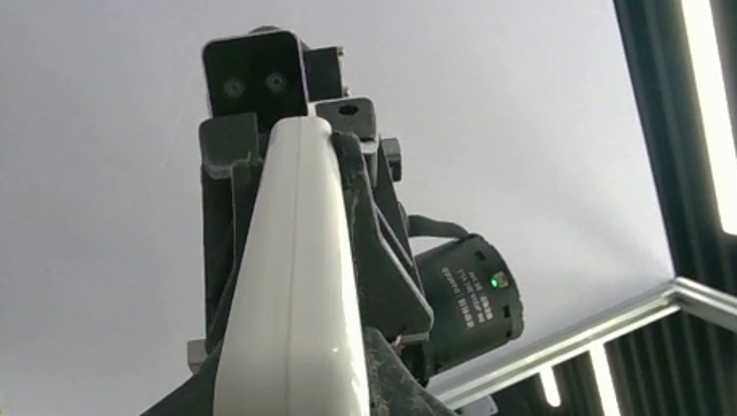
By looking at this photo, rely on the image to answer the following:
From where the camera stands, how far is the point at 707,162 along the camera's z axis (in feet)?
8.814

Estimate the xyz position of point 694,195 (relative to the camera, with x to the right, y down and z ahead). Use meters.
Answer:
(1.258, -0.043, 2.814)

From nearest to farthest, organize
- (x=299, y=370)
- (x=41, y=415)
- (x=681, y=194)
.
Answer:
1. (x=299, y=370)
2. (x=41, y=415)
3. (x=681, y=194)

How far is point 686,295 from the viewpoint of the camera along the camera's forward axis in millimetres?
1010

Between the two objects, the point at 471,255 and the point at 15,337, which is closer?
the point at 471,255

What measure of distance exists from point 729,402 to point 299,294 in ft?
11.893

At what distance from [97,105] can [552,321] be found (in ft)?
2.202

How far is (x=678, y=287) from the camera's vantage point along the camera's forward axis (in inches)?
40.57

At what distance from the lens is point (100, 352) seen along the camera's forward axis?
32.12 inches

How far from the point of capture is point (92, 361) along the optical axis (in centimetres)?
81.5

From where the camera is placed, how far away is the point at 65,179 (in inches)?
30.43

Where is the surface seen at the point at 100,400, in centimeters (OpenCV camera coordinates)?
(-33.2, 23.8, 82.6)

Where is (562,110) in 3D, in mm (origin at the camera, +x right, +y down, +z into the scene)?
(254, -128, 955)

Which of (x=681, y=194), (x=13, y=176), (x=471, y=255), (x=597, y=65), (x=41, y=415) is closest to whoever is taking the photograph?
(x=471, y=255)

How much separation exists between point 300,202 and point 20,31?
0.746 metres

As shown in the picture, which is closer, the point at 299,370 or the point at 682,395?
the point at 299,370

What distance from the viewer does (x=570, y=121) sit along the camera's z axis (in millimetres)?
961

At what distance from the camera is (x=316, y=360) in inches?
2.95

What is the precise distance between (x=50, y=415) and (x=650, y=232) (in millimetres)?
848

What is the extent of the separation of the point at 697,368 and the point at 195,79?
320.6cm

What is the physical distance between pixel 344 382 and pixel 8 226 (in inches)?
31.44

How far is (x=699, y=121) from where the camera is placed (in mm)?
2646

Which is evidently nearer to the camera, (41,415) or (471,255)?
(471,255)
